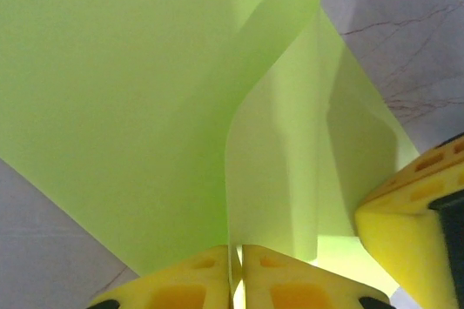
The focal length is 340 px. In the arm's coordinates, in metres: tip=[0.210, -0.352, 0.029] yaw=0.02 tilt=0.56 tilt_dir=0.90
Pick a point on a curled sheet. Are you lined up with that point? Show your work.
Curled sheet: at (155, 70)
Spot straight below the gripper: (223, 249)
Offset right in the picture ≈ -0.020 m
Offset up in the picture ≈ 0.052 m
Picture right, in the arm's axes = (cos(yaw), sin(yaw)) = (cos(0.02), sin(0.02)) = (1.000, 0.020)
Picture up, in the arm's axes = (-sin(yaw), cos(yaw)) = (-0.020, 1.000)
Move = offset right * picture right + offset up * picture up = -0.020 * (1.000, 0.020) + 0.052 * (-0.020, 1.000) = (-0.021, 0.052) m
Goal = tip + move = (0.210, -0.352) + (-0.021, 0.052) = (0.189, -0.300) m
Distance to move = sqrt((-0.021)^2 + 0.052^2) = 0.056 m
Lined up (within 0.02 m)? 0.056 >= 0.02, so no
